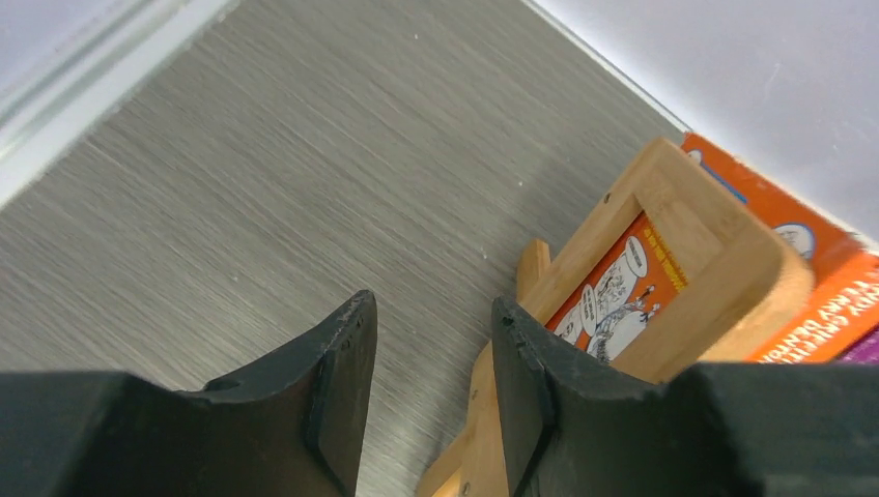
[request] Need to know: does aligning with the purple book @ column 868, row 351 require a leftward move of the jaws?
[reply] no
